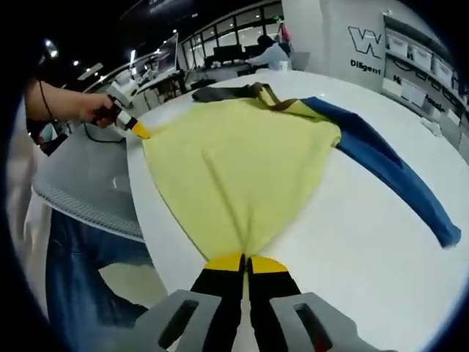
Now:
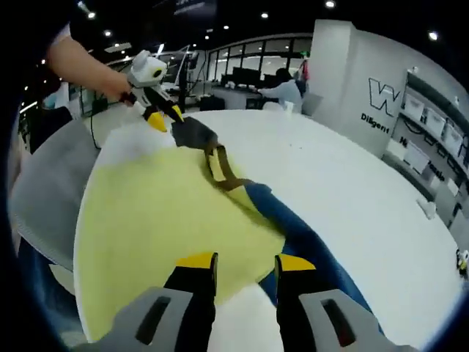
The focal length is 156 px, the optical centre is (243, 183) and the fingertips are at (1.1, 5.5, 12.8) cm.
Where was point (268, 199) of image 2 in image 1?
[321, 103]
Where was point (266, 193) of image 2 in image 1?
[318, 101]
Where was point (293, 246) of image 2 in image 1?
[346, 130]
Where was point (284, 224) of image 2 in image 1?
[336, 114]
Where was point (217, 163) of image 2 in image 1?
[267, 95]
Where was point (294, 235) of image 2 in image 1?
[344, 119]
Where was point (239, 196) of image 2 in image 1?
[297, 109]
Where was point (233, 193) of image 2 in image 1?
[290, 108]
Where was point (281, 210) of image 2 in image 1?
[332, 107]
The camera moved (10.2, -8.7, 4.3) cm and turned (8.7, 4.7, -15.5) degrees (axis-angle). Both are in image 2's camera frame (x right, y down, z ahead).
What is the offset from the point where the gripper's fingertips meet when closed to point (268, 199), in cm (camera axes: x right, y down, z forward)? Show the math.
Match in image 1: (321, 103)
Lens distortion: too large to triangulate
Estimated depth ≈ 20.6 cm
Right of the camera = (x - centre x) * depth / focal length = (268 - 243) * 20.6 / 156 = 3.3 cm
Down from the camera = (y - centre y) * depth / focal length = (199 - 183) * 20.6 / 156 = 2.1 cm
Offset = (right, down, depth) - fingertips = (3.3, 2.1, 20.6) - (1.1, 5.5, 12.8) = (2.2, -3.4, 7.8) cm
Between the fingers? no
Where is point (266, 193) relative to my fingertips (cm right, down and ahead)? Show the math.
Match in image 1: (318, 101)
Lens distortion: too large to triangulate
Estimated depth ≈ 21.2 cm
Right of the camera = (x - centre x) * depth / focal length = (266 - 243) * 21.2 / 156 = 3.1 cm
Down from the camera = (y - centre y) * depth / focal length = (193 - 183) * 21.2 / 156 = 1.4 cm
Offset = (right, down, depth) - fingertips = (3.1, 1.4, 21.2) - (1.1, 5.5, 12.8) = (2.0, -4.1, 8.4) cm
Between the fingers? no
